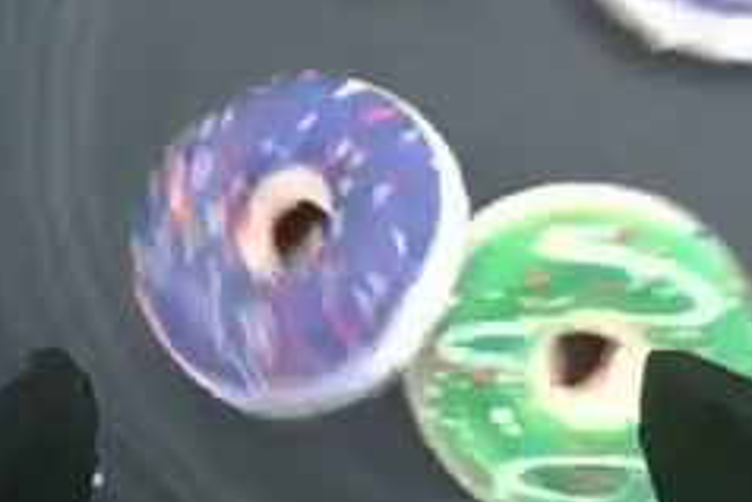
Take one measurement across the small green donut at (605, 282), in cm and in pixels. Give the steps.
True span ≈ 4.9 cm
Opposite edges: (479, 496), (682, 210)
Span in the image = √((682 - 479)² + (496 - 210)²) = 351 px
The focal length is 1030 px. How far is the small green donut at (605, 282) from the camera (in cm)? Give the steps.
Depth = focal length × true span / span in the image = 1030 × 4.9 / 351 = 14.4 cm
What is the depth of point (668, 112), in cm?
15.6
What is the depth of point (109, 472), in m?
0.160
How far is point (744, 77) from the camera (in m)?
0.154
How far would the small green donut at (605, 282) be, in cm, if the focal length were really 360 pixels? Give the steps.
Depth = focal length × true span / span in the image = 360 × 4.9 / 351 = 5.0 cm
